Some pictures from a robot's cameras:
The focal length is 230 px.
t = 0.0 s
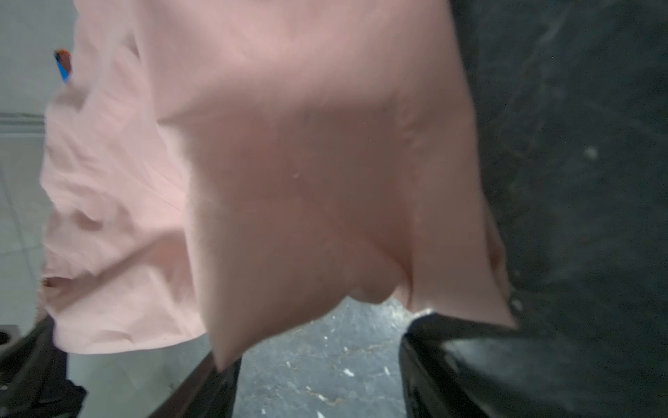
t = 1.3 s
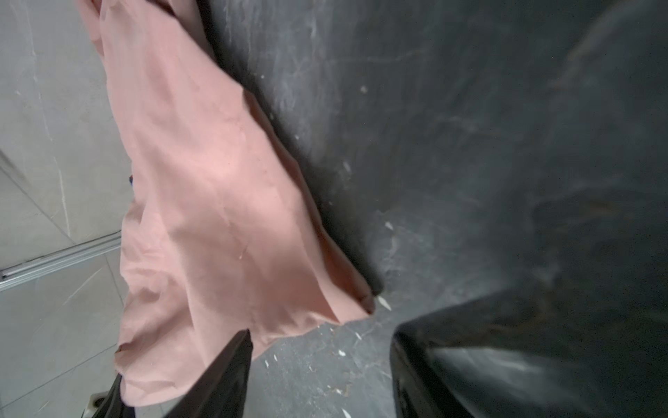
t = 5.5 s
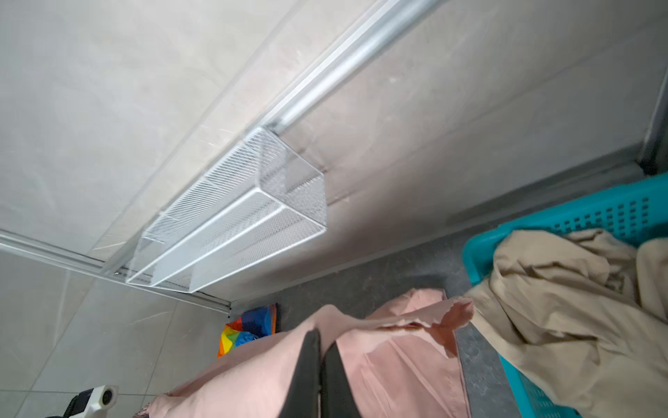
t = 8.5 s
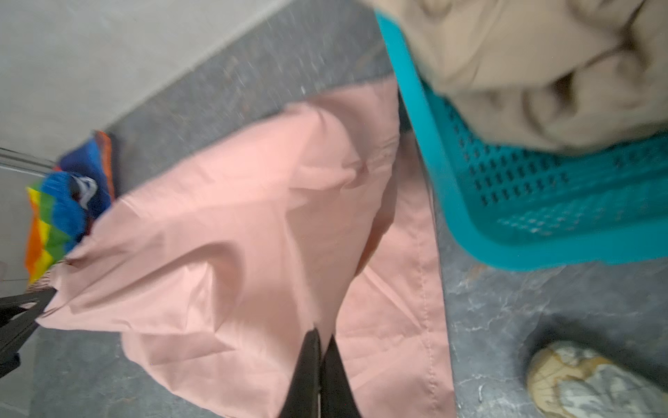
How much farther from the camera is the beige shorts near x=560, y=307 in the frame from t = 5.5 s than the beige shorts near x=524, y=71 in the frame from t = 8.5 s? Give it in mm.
118 mm.
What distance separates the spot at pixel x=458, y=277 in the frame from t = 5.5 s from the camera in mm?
463 mm.
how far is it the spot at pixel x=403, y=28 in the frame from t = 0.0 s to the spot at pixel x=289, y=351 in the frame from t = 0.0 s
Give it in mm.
179 mm.
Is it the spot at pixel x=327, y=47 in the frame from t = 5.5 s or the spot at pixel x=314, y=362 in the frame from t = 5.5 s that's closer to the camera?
The spot at pixel x=314, y=362 in the frame from t = 5.5 s.
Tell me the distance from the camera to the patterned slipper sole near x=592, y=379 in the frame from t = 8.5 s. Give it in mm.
162 mm.
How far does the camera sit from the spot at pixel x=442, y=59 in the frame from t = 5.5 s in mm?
277 mm.
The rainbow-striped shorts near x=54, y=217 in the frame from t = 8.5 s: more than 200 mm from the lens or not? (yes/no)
Yes.
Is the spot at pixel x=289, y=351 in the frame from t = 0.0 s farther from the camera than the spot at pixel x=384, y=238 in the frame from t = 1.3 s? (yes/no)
Yes.
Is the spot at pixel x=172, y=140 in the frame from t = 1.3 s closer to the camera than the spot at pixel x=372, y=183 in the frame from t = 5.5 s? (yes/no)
Yes.
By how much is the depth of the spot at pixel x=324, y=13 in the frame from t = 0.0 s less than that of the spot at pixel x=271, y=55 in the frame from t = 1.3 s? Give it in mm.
24 mm.
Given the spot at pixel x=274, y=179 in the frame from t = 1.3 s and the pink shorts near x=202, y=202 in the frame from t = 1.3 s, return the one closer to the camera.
The spot at pixel x=274, y=179 in the frame from t = 1.3 s.
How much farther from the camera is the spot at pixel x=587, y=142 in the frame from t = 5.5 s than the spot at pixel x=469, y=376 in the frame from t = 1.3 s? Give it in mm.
283 mm.
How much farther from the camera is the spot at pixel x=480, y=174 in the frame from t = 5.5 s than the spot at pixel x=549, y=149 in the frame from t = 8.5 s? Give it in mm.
207 mm.
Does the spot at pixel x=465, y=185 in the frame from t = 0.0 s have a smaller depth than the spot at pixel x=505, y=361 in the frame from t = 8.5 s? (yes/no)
Yes.
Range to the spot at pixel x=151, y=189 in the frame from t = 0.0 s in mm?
168 mm.
